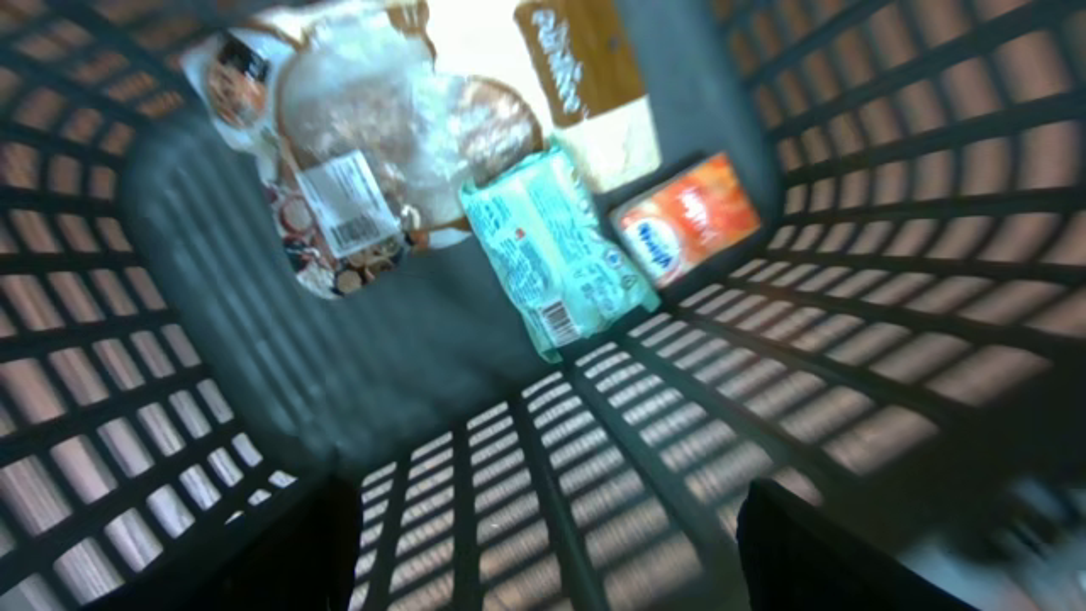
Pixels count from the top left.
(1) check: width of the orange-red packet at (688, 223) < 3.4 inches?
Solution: Yes.
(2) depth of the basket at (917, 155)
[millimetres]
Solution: 252
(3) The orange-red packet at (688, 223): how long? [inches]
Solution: 3.1
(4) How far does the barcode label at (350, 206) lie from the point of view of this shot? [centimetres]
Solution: 30.0
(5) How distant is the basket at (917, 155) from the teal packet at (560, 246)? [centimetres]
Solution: 18.1
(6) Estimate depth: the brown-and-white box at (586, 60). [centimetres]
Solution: 31.5
